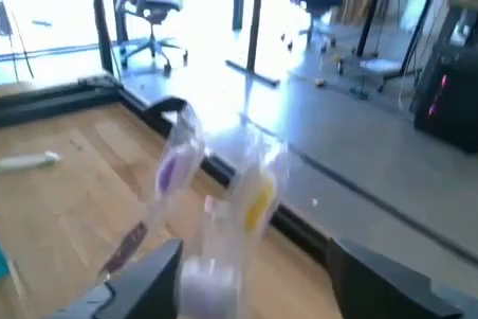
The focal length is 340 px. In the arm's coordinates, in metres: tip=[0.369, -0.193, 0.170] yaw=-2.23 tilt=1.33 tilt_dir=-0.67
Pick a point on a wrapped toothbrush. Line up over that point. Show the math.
Wrapped toothbrush: at (184, 170)
Spot straight below the gripper: below the image
Gap right in the image ≈ -0.034 m
Gap up in the image ≈ 0.076 m
Image right, in the arm's axes = (cos(yaw), sin(yaw)) = (cos(-2.23), sin(-2.23)) = (-0.612, -0.790)
Image up, in the arm's axes = (-sin(yaw), cos(yaw)) = (0.790, -0.612)
Move = gap right × image right + gap up × image up = -0.034 × (-0.612, -0.790) + 0.076 × (0.790, -0.612) = (0.081, -0.020) m
Goal = tip + move = (0.369, -0.193) + (0.081, -0.020) = (0.450, -0.213) m
Distance to move = √(0.081² + (-0.020)²) = 0.083 m
Lined up before moving (within 0.02 m)? 0.083 ≥ 0.02, so no
